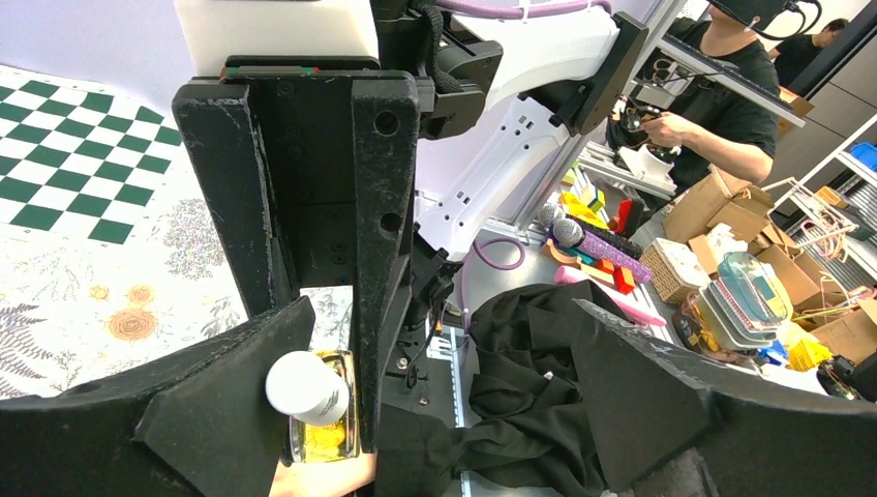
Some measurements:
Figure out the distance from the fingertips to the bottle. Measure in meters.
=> Approximately 0.051 metres.
